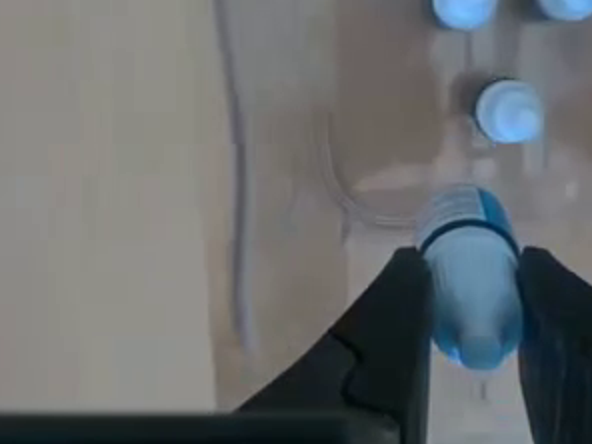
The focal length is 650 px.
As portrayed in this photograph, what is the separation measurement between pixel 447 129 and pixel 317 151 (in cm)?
4.3

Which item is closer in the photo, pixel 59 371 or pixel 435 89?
pixel 435 89

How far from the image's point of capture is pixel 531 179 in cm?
20.8

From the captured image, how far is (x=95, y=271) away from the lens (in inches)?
9.07

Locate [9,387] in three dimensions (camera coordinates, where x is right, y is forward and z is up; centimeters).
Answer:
(-9.7, 24.6, -5.7)

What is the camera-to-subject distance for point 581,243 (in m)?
0.212

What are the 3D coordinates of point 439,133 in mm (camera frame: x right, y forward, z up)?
(47, 207, 29)

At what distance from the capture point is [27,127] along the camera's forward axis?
0.222 m

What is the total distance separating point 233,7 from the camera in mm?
206

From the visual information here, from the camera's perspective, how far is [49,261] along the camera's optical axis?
0.231 m

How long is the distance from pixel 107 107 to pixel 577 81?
0.500 feet

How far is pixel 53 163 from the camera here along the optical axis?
224 millimetres

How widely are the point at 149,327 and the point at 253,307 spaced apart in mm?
36

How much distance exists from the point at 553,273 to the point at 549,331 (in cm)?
1.5

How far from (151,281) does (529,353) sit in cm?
16.3

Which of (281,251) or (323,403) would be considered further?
(281,251)

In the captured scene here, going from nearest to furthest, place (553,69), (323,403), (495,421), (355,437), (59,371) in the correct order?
(355,437)
(323,403)
(553,69)
(495,421)
(59,371)

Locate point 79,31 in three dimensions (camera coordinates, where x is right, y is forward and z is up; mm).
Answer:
(-67, 213, 60)

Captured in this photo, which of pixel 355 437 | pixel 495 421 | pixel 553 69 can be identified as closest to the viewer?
pixel 355 437

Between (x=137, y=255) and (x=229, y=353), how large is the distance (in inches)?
1.81

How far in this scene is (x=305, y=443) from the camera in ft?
0.115

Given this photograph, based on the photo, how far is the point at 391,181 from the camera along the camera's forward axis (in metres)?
0.211

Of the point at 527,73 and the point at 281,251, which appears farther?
the point at 281,251
